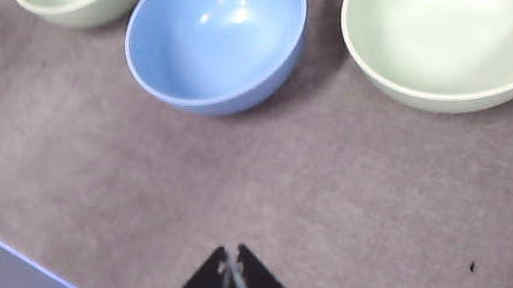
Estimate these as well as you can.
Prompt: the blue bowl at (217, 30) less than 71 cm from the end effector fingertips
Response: Yes.

